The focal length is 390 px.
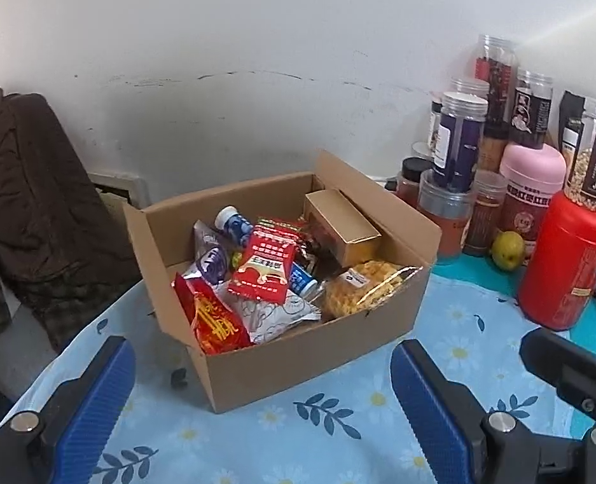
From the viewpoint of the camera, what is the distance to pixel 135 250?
327 mm

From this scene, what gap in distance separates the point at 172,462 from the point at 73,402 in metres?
0.24

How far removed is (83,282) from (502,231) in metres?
0.86

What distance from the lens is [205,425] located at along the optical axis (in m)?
0.31

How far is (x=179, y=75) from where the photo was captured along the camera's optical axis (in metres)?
0.76

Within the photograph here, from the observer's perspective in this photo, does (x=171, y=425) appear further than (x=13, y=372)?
No

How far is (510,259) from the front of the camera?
0.49m

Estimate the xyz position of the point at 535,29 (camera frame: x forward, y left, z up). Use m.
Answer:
(0.465, -0.384, 0.328)

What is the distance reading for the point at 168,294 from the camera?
1.022 feet

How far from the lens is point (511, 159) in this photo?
1.621 ft

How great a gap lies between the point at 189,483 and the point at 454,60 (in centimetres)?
66.2

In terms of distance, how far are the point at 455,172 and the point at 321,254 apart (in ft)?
0.64

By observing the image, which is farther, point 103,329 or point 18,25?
point 18,25

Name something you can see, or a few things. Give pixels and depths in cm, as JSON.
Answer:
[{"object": "snacks", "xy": [261, 266], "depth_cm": 41.1}]

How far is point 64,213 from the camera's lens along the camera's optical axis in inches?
31.36

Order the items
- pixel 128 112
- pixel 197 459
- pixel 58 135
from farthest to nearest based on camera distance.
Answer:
pixel 128 112 > pixel 58 135 > pixel 197 459

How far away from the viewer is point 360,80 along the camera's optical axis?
634 millimetres

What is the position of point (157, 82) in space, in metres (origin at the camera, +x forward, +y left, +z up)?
(0.784, 0.310, 0.360)
